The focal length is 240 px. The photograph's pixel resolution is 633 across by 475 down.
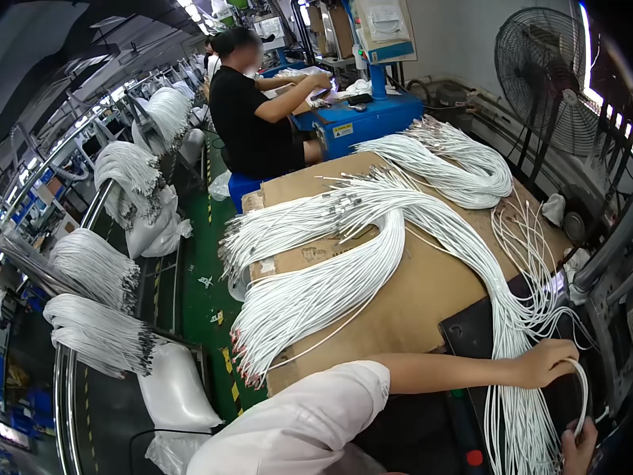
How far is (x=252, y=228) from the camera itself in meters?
0.606

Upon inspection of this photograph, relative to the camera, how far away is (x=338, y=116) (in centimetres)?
92.5

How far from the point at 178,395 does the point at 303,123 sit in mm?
1506

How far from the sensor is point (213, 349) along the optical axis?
127.7cm

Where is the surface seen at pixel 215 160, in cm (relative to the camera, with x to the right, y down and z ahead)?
(-147.5, -115.4, 325.2)

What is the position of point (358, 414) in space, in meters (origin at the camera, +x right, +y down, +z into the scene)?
(0.054, 0.206, 0.227)

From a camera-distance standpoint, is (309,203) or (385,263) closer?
(385,263)

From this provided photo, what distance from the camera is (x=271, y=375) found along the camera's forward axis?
41.2 cm

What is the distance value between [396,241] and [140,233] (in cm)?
180.1

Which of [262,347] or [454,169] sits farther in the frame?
[454,169]

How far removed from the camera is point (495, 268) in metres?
0.369

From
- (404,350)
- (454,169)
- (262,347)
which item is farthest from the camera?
(454,169)

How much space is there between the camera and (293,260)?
1.839 ft

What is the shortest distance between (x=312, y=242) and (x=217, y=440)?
1.555ft

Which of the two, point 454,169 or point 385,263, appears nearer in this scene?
point 385,263

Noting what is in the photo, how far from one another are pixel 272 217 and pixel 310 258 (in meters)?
0.145

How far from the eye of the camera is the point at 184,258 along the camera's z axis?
1845 millimetres

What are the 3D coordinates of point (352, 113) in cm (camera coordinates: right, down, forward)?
(15.8, -51.7, 91.5)

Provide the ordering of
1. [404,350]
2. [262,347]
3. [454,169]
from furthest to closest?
[454,169] > [262,347] > [404,350]

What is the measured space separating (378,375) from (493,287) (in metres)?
0.273

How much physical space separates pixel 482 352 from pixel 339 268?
0.321m

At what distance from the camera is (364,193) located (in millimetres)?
503

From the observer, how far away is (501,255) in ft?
1.409
